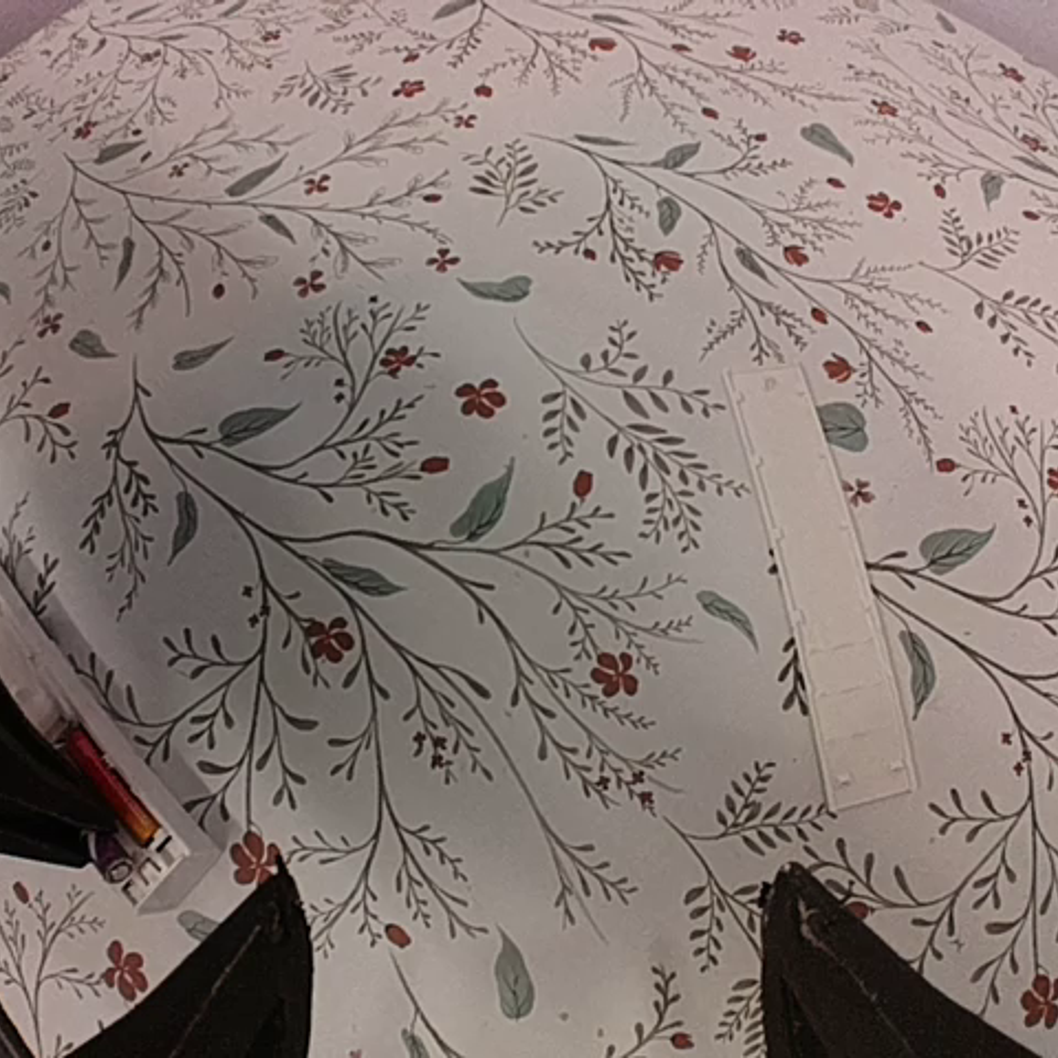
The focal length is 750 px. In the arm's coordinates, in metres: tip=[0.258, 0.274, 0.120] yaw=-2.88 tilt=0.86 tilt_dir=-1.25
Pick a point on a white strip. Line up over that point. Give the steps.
White strip: at (860, 717)
Where the gripper would land: (561, 871)
Offset right in the image ~ 0.091 m
Offset up in the image ~ 0.038 m
Image right, in the arm's axes = (cos(yaw), sin(yaw)) = (cos(-2.88), sin(-2.88)) = (-0.966, -0.259)
Image up, in the arm's axes = (-sin(yaw), cos(yaw)) = (0.259, -0.966)
Move = offset right * image right + offset up * image up = 0.091 * (-0.966, -0.259) + 0.038 * (0.259, -0.966) = (-0.078, -0.060) m
Target = tip + move = (0.258, 0.274) + (-0.078, -0.060) = (0.180, 0.214) m
Length of the move = sqrt((-0.078)**2 + (-0.060)**2) = 0.098 m
Already lined up (within 0.02 m)? 0.098 >= 0.02, so no
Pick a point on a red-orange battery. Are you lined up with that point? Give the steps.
Red-orange battery: at (82, 750)
Where the gripper would land: (561, 871)
Offset right in the image ~ -0.143 m
Offset up in the image ~ 0.028 m
Image right, in the arm's axes = (cos(yaw), sin(yaw)) = (cos(-2.88), sin(-2.88)) = (-0.966, -0.259)
Image up, in the arm's axes = (-sin(yaw), cos(yaw)) = (0.259, -0.966)
Move = offset right * image right + offset up * image up = -0.143 * (-0.966, -0.259) + 0.028 * (0.259, -0.966) = (0.145, 0.010) m
Target = tip + move = (0.258, 0.274) + (0.145, 0.010) = (0.403, 0.284) m
Length of the move = sqrt(0.145**2 + 0.010**2) = 0.145 m
Lined up (within 0.02 m)? 0.145 >= 0.02, so no
